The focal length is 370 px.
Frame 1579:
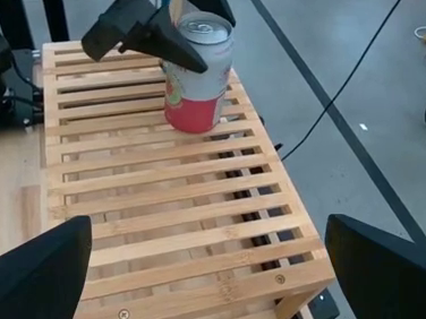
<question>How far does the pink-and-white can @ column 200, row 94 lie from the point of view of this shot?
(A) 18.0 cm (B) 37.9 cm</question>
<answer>B</answer>
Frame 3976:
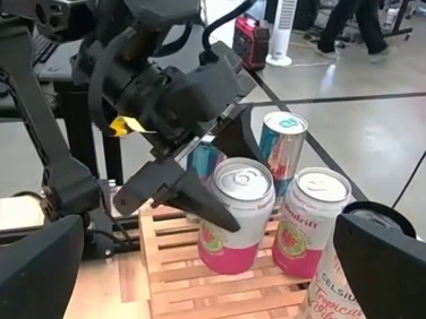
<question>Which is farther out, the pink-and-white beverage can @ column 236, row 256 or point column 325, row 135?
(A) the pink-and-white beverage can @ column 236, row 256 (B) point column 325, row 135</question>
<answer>B</answer>
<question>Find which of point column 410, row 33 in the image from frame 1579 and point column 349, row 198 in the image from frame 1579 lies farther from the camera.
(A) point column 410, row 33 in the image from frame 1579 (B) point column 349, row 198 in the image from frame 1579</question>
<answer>A</answer>
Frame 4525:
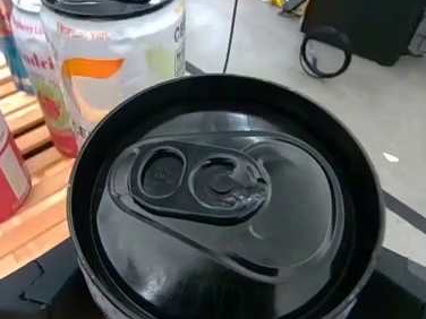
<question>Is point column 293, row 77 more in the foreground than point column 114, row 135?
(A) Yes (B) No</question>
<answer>B</answer>
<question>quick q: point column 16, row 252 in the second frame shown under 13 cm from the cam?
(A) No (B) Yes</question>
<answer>B</answer>
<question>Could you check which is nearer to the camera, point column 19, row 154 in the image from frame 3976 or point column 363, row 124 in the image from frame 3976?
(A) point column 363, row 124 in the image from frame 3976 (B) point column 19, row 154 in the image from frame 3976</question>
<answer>B</answer>
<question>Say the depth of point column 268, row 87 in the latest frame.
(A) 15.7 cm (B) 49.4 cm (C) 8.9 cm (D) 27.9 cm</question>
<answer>C</answer>
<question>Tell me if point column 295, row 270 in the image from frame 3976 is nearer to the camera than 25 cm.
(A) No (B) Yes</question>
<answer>A</answer>
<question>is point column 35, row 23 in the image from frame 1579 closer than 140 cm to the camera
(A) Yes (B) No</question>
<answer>B</answer>
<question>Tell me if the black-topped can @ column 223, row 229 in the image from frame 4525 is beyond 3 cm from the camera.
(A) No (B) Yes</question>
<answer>B</answer>
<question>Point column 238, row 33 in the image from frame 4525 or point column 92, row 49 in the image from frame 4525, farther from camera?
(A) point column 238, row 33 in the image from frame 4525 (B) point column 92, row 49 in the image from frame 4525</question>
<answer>A</answer>
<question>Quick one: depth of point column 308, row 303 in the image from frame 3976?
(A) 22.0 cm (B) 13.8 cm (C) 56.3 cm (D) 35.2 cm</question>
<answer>D</answer>
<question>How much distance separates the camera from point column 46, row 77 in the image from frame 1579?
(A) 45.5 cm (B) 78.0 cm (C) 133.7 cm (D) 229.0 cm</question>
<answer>A</answer>
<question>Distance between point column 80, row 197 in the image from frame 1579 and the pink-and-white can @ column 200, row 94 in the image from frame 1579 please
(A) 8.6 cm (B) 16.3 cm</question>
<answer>B</answer>
